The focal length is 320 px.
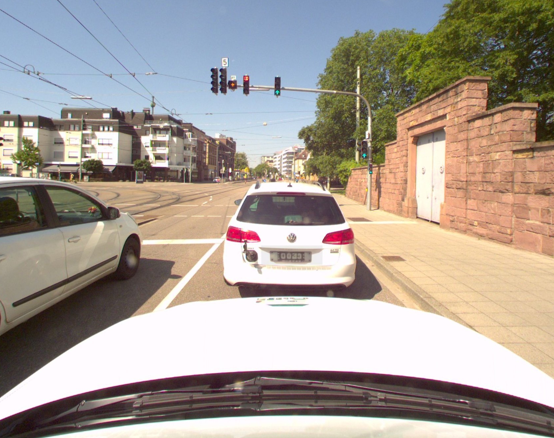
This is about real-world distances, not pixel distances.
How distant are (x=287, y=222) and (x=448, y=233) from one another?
6.00m

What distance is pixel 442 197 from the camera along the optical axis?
376 inches

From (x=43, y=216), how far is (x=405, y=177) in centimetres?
1107

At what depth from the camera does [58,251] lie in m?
3.34

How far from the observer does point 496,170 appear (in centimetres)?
672

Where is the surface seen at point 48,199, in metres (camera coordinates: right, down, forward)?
(-2.37, -0.20, 3.33)

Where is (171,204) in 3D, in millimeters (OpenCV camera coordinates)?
(-5820, -858, 17722)

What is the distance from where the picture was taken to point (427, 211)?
10.6 m

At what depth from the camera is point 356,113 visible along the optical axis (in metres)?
23.5

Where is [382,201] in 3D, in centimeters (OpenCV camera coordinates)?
(482, -84, 1474)

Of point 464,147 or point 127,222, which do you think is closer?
point 127,222

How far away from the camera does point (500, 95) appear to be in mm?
14189

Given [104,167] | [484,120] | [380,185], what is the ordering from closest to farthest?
[484,120] < [380,185] < [104,167]

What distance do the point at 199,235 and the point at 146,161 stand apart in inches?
2514

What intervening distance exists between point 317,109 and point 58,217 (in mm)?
27025

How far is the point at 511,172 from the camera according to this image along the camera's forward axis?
20.8ft

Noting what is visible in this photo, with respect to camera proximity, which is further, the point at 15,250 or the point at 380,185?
the point at 380,185

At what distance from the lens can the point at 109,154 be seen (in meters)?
64.1

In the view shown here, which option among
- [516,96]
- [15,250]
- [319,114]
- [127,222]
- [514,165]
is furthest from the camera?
[319,114]

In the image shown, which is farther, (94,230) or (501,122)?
(501,122)

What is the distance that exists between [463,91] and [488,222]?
3.26 m

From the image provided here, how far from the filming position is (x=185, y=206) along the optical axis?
1609 centimetres

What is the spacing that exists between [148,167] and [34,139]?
2112cm
